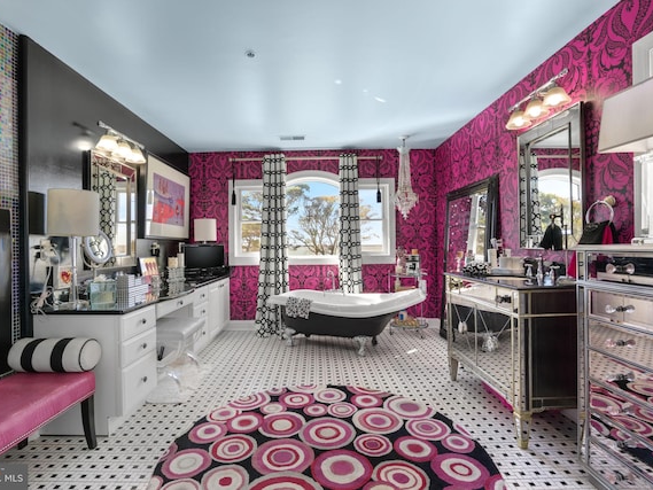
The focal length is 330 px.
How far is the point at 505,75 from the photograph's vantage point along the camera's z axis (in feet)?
9.55

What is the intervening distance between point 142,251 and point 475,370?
3667 millimetres

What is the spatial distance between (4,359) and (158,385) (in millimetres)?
1231

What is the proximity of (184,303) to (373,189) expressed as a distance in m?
3.25

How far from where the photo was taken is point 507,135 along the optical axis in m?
3.27

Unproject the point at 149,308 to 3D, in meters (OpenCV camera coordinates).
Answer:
(-1.39, 0.50, 2.53)

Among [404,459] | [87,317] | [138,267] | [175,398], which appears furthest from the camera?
[138,267]

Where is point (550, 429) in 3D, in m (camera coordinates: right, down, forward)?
(1.59, 1.31, 2.39)

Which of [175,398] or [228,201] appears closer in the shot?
[175,398]

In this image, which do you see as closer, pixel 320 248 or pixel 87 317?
pixel 87 317

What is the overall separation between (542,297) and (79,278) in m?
3.51

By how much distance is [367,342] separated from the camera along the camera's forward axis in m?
4.26

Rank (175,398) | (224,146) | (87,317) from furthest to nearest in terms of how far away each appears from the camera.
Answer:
(224,146) > (175,398) > (87,317)

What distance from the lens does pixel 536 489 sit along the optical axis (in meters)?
1.79

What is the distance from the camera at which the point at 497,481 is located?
1300 mm

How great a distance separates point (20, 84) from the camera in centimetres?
223

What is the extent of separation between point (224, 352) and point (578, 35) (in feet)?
14.4

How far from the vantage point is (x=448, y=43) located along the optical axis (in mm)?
2432

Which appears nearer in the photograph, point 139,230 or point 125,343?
point 125,343

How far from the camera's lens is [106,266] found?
3.05m

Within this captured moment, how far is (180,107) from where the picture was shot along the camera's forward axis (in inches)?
134

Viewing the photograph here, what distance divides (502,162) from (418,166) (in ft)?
5.96

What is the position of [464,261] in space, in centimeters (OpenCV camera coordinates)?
(173, 20, 420)
